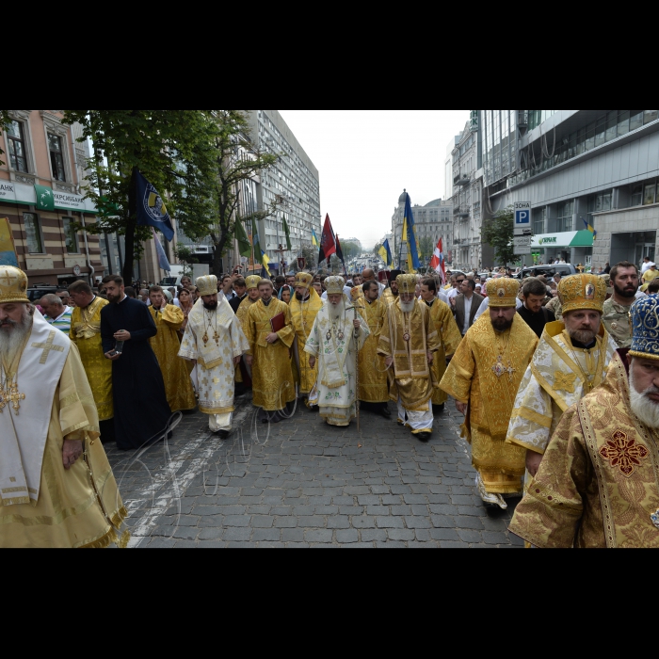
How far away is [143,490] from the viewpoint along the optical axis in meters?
4.60

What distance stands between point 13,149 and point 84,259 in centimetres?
589

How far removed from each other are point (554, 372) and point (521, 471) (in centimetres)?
140

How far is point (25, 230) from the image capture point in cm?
1981

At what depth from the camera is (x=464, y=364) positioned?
4.20 m

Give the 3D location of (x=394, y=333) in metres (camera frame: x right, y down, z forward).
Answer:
(0.92, 0.06, 6.43)

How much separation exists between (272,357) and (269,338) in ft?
1.15

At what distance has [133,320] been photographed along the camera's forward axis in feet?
19.0

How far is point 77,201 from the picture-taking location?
22.6 m

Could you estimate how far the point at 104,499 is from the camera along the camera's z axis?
331 centimetres

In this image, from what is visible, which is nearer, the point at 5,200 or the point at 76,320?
the point at 76,320

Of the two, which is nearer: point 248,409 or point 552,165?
point 248,409

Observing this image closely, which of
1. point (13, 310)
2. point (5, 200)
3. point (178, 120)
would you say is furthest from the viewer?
point (5, 200)

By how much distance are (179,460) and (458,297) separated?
5.89 metres

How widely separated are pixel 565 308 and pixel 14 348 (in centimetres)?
374

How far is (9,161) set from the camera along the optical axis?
18.8 meters

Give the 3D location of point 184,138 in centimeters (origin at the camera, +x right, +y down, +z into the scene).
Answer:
(-388, -512, 1223)

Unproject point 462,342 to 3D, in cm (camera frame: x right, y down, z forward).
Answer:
(124, 12, 425)

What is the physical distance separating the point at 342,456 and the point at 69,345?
3.27 meters

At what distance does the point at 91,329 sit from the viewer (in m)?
5.86

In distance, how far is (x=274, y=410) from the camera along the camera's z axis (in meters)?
6.97

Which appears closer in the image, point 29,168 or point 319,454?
point 319,454

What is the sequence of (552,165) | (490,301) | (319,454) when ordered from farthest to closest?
(552,165), (319,454), (490,301)
